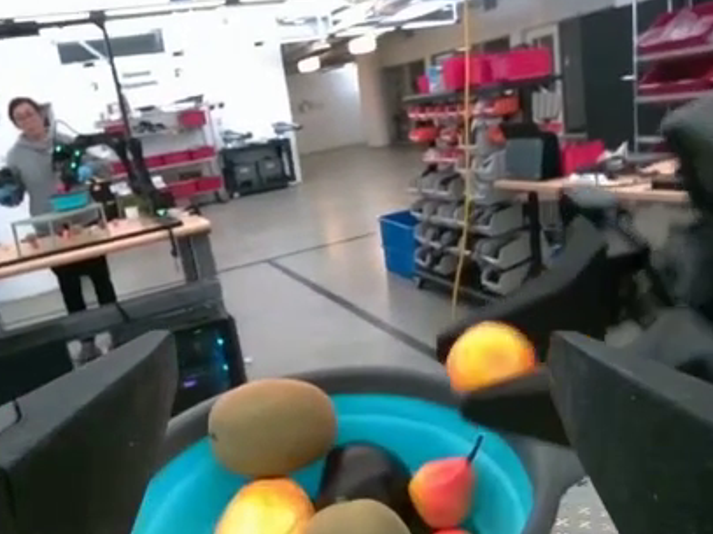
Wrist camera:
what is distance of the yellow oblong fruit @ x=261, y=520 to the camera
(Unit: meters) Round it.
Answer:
About 0.26 meters.
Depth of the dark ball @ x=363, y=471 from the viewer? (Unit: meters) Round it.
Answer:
Around 0.29 meters.
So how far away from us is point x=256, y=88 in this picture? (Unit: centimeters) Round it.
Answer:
I'd say 508 centimeters.
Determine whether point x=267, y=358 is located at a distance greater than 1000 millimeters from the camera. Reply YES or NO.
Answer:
YES.
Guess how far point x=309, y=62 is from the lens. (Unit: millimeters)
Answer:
It's roughly 5251 millimeters from the lens.
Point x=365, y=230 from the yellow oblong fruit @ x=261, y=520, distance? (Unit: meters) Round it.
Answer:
I get 4.91 meters.
